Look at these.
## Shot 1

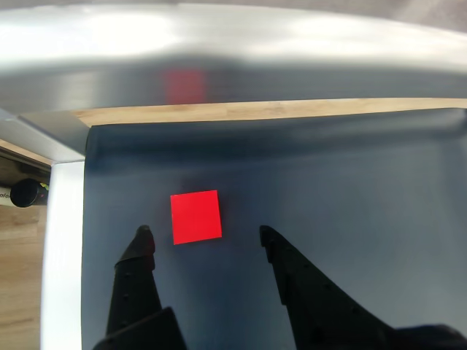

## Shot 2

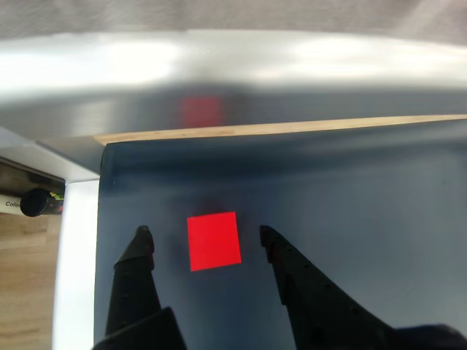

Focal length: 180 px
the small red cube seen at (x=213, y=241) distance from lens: 108 mm
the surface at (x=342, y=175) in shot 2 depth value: 162 mm
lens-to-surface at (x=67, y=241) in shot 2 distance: 128 mm
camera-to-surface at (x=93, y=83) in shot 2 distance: 62 mm
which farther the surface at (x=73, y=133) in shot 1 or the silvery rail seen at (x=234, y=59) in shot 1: The surface at (x=73, y=133) in shot 1
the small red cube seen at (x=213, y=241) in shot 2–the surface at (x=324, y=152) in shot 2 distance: 130 mm
